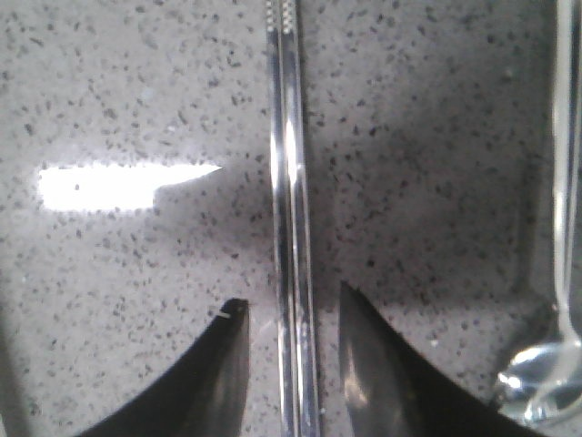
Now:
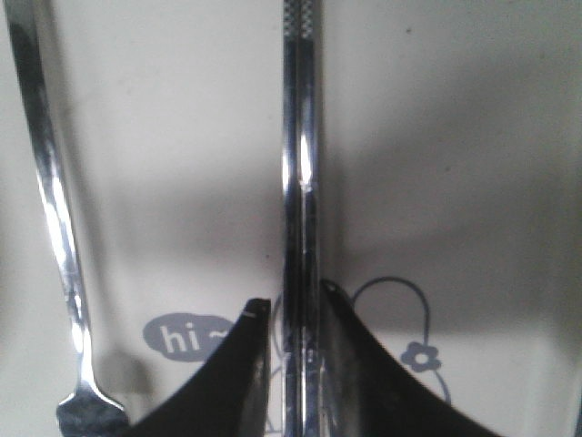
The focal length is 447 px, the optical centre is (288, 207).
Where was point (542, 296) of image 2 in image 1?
out of view
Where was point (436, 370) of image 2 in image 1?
out of view
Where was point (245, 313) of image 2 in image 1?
on the gripper
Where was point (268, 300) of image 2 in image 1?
on the gripper
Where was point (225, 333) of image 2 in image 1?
on the gripper
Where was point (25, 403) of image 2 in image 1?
out of view
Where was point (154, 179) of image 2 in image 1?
out of view
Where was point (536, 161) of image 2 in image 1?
out of view
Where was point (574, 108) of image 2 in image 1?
out of view
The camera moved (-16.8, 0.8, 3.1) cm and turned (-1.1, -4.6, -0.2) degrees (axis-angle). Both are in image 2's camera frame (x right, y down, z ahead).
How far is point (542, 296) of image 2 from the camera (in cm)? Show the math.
Match in image 1: out of view, so can't triangulate
Depth by eye ≈ 12.8 cm
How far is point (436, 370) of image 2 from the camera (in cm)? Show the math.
Match in image 1: out of view, so can't triangulate
Depth by eye ≈ 13.9 cm
